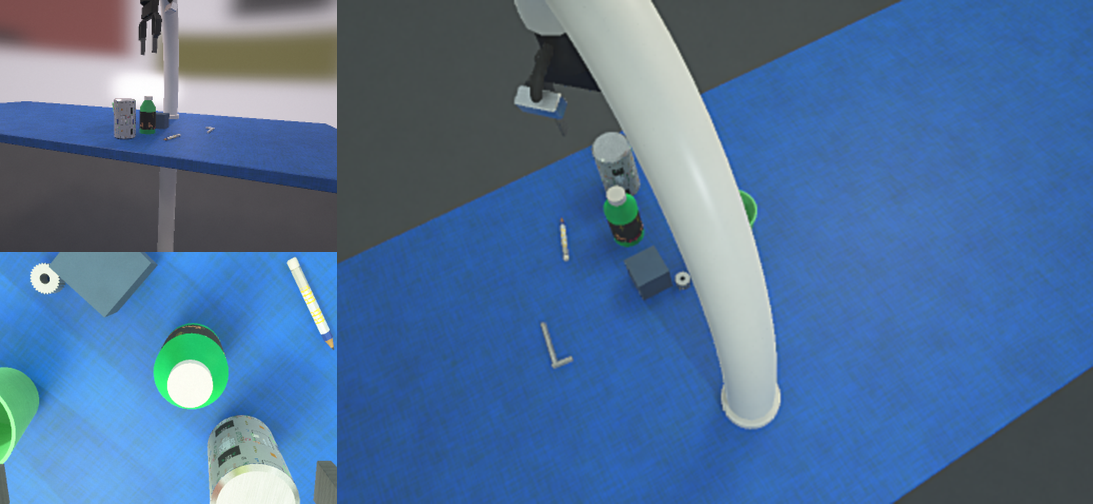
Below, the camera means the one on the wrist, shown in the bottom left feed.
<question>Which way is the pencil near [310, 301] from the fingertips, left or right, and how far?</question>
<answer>right: 11.9 centimeters</answer>
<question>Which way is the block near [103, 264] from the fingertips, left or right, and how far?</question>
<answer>left: 5.4 centimeters</answer>
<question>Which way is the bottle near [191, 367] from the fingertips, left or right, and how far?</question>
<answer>right: 1.2 centimeters</answer>
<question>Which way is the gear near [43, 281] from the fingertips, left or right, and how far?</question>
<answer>left: 11.6 centimeters</answer>
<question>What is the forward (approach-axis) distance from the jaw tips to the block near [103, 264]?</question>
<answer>21.1 centimeters</answer>
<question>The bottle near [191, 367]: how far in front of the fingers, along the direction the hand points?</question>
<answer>13.8 centimeters</answer>
